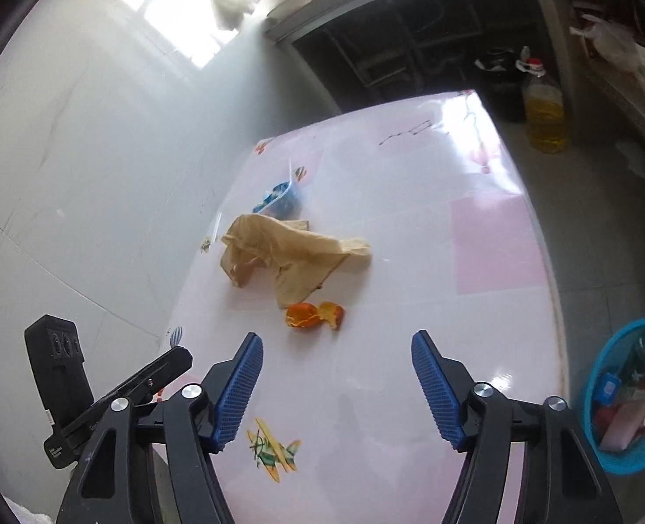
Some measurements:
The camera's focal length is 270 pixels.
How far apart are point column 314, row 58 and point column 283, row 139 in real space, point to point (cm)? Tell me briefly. 74.7cm or so.
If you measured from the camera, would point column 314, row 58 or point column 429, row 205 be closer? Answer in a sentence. I'd say point column 429, row 205.
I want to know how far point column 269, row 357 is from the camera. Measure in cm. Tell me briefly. Roughly 27.0cm from the viewpoint.
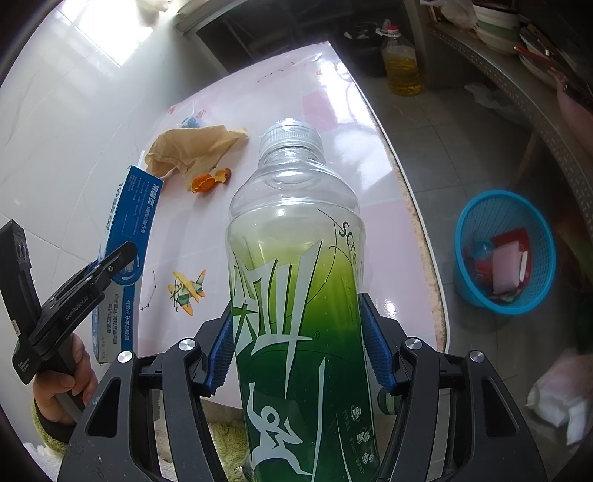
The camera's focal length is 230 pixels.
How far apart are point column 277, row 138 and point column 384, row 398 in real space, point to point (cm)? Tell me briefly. 17.5cm or so.
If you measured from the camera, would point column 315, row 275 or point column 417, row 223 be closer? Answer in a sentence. I'd say point column 315, row 275.
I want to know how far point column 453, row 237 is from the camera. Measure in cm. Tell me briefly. Roughly 55.3cm from the viewpoint.
